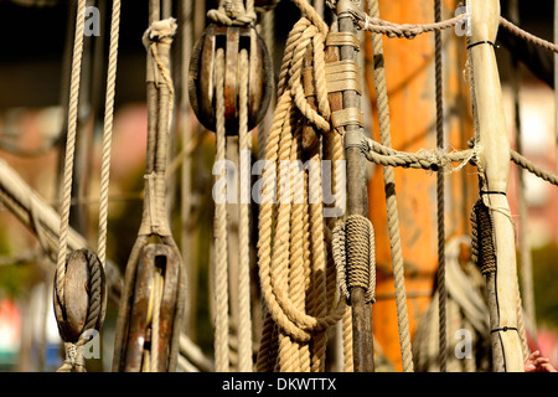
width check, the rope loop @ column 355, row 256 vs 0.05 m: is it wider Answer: Yes
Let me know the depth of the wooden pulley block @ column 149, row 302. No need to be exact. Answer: 2.1 m
